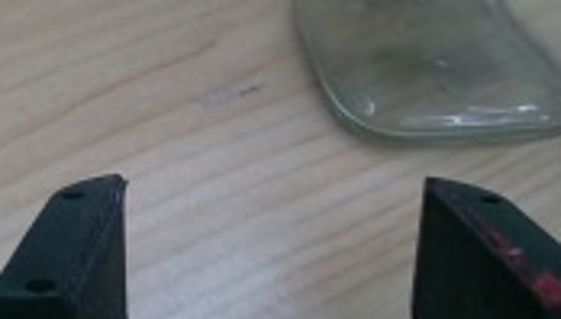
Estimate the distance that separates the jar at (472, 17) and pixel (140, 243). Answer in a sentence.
The real-world distance between the jar at (472, 17) and pixel (140, 243) is approximately 0.11m.

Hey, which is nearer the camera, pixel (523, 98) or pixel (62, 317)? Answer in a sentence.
From the camera's viewpoint, the closer of pixel (523, 98) and pixel (62, 317) is pixel (62, 317).

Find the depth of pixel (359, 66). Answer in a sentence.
In camera coordinates, pixel (359, 66) has a depth of 0.19m.

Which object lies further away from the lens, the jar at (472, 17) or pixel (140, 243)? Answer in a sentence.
Seen from the camera, of the jar at (472, 17) and pixel (140, 243) the further one is the jar at (472, 17).

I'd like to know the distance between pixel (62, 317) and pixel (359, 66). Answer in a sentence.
The 3D distance between pixel (62, 317) and pixel (359, 66) comes to 0.14m.

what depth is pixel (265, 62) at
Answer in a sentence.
The distance from the camera to pixel (265, 62) is 0.19m.

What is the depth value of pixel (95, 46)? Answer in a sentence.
From the viewpoint of this photo, pixel (95, 46) is 0.19m away.

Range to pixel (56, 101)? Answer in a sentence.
The image puts pixel (56, 101) at a depth of 0.17m.

